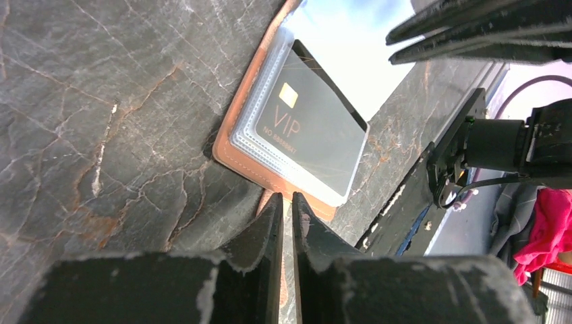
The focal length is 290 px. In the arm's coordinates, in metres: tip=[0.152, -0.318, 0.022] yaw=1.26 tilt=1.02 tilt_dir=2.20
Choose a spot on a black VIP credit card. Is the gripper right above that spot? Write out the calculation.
Black VIP credit card: pixel (310, 124)
Where the gripper would land: (268, 194)
Error right in the picture ≈ 0.018 m
Error up in the picture ≈ 0.038 m
Picture right, in the arm's axes = (cos(yaw), sin(yaw)) = (cos(1.26), sin(1.26)) = (0.306, 0.952)
Picture up, in the arm's axes = (-sin(yaw), cos(yaw)) = (-0.952, 0.306)
Move = error right × picture right + error up × picture up = 0.018 × (0.306, 0.952) + 0.038 × (-0.952, 0.306) = (-0.031, 0.029) m
New position = tip + move = (0.152, -0.318) + (-0.031, 0.029) = (0.121, -0.289) m
Length of the move = √((-0.031)² + 0.029²) = 0.042 m
Lined up (within 0.02 m)? 0.042 ≥ 0.02, so no
